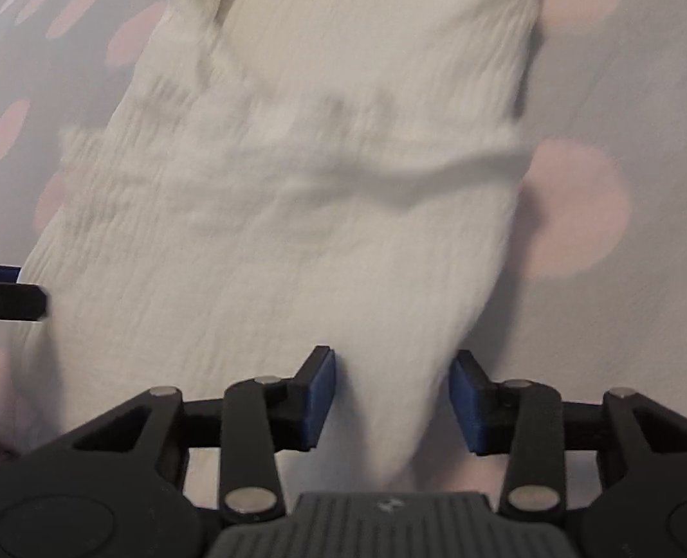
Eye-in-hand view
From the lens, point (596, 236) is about 0.19 meters away.
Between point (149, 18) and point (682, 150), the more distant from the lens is point (149, 18).
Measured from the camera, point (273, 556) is 0.05 meters away.
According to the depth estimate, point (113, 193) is 0.21 meters from the camera.
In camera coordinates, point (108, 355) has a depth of 0.20 meters.
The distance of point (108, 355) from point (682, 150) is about 0.29 meters.
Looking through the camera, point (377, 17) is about 0.27 meters away.
